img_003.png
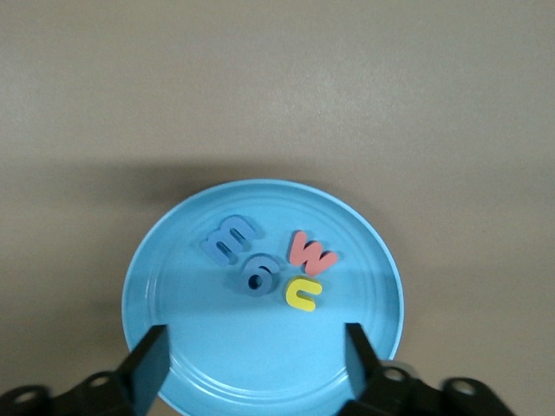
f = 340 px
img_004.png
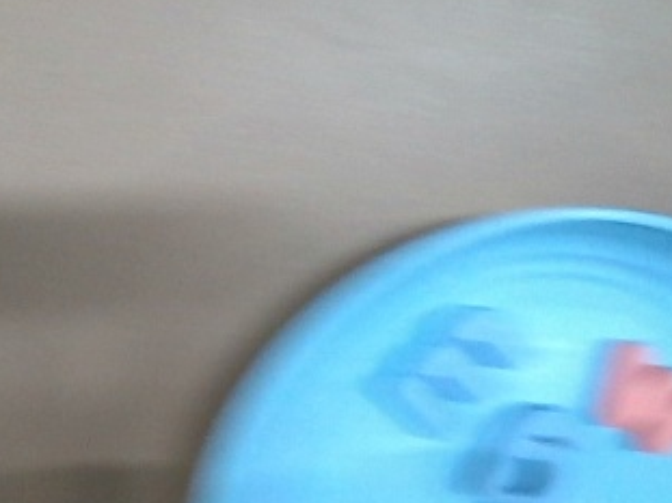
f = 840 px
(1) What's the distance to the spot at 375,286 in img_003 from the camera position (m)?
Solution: 0.243 metres
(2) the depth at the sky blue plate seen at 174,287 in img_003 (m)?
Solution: 0.245 metres
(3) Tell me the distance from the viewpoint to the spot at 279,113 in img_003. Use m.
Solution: 0.230 metres
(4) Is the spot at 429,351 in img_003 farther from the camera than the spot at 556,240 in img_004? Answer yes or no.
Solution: yes
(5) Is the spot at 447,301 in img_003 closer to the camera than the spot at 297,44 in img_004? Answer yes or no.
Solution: no
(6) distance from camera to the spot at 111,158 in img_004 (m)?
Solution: 0.220 metres
